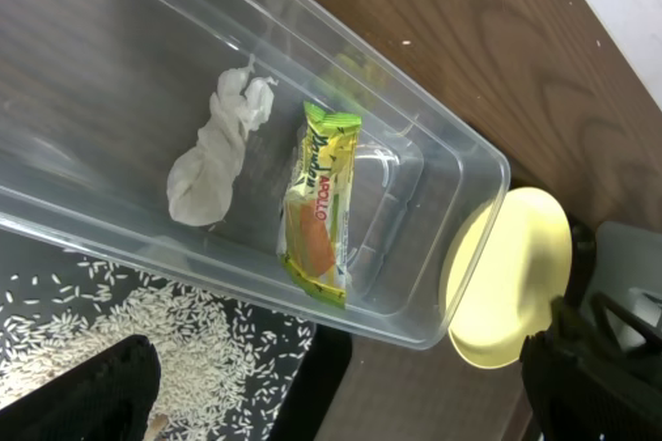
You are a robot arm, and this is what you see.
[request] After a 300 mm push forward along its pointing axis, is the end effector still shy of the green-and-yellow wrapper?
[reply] no
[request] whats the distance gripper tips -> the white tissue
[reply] around 181 mm
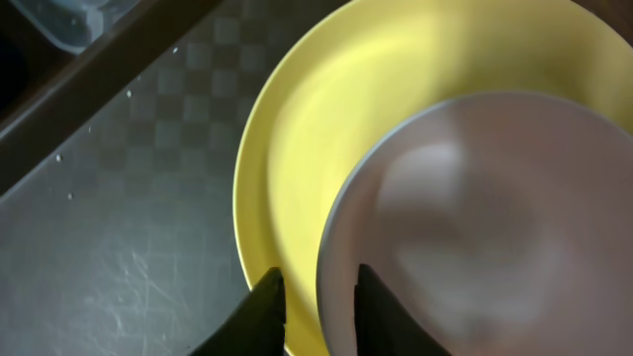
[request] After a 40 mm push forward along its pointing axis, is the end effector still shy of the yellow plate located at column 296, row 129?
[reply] yes
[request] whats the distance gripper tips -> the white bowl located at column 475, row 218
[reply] around 73 mm
